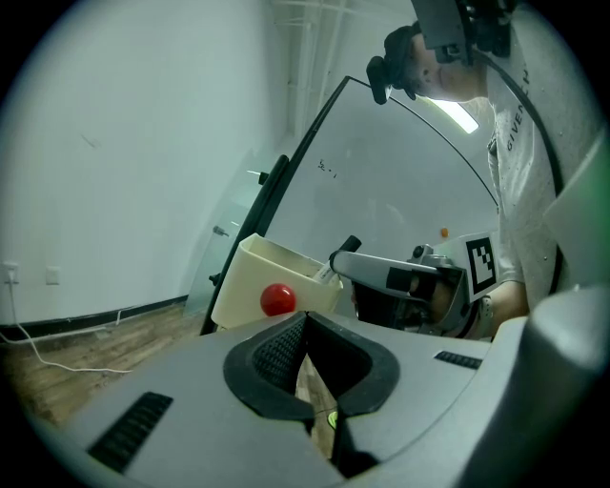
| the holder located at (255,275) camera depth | 139 millimetres. |
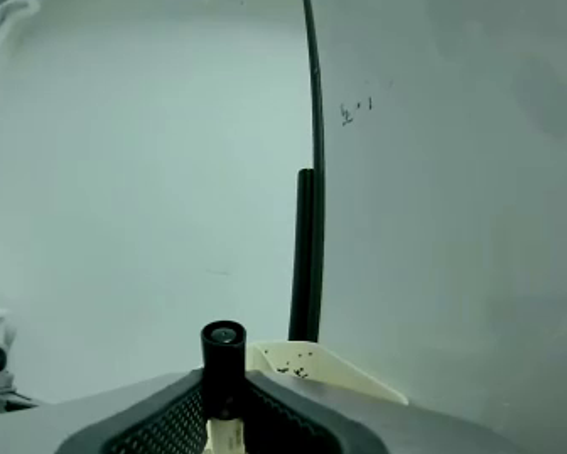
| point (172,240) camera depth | 1269 millimetres. |
